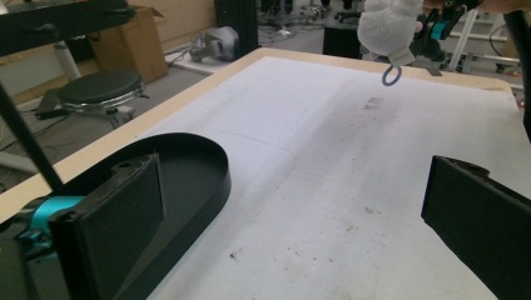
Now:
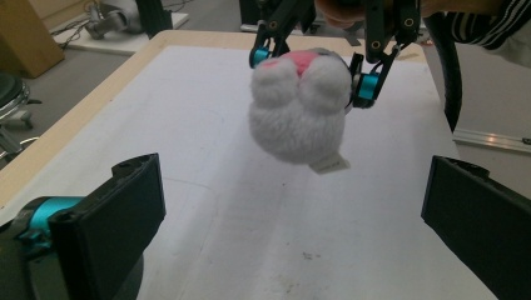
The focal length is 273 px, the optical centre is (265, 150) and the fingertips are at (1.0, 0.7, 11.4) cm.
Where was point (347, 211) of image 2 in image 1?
[411, 187]
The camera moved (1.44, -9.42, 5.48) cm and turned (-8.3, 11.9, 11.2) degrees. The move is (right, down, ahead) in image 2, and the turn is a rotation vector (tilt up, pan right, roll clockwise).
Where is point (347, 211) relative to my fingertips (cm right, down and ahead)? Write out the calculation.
Same point in image 1: (411, 187)
Lens distortion: small
Corrected for the turn = (411, 187) rotated by (8.3, -11.9, -11.2) degrees = (345, 125)
Shift in y = 125 − 211 = -86 px
Pixels from centre = 125 − 150 = -25 px
Depth = (focal length × move down − pixels from centre × move ahead) ÷ shift = (273 × (-9.42) − (-25) × 5.48) ÷ (-86) = (-2571.66 − (-137)) ÷ (-86) = -2434.66 ÷ (-86) = 28.3 cm
Right of the camera ≈ 8.5 cm
Down from the camera ≈ 6.5 cm
Offset = (right, down, depth) − fingertips = (8.5, 6.5, 28.3) − (1.0, 0.7, 11.4) = (7.5, 5.8, 16.9) cm
Between the fingers? no
